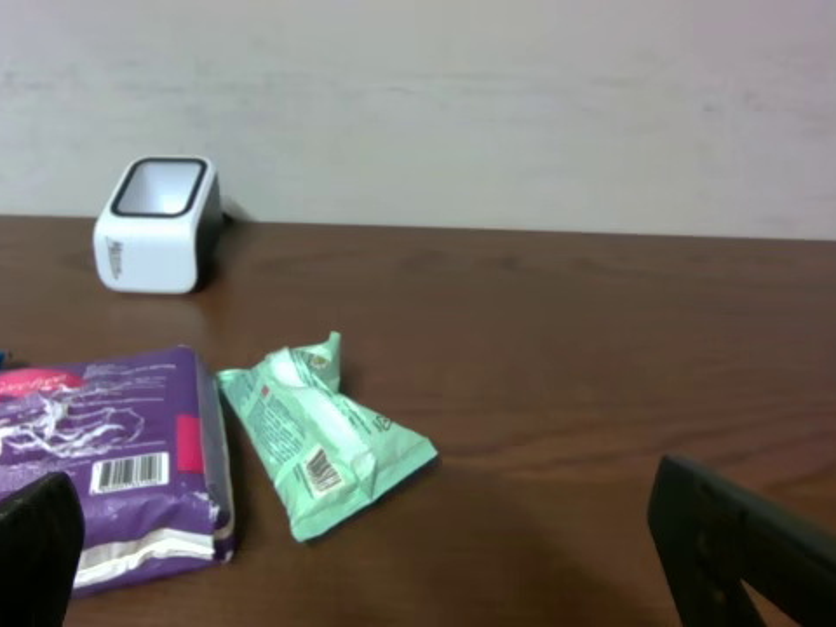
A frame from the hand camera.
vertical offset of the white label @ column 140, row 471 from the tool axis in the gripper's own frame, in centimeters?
9.3 down
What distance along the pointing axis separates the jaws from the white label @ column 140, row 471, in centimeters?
12.1
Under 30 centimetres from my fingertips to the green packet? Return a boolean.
true
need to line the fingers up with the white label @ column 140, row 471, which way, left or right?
left
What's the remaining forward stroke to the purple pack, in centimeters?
14.9
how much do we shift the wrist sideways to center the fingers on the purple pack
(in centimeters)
11.5 left
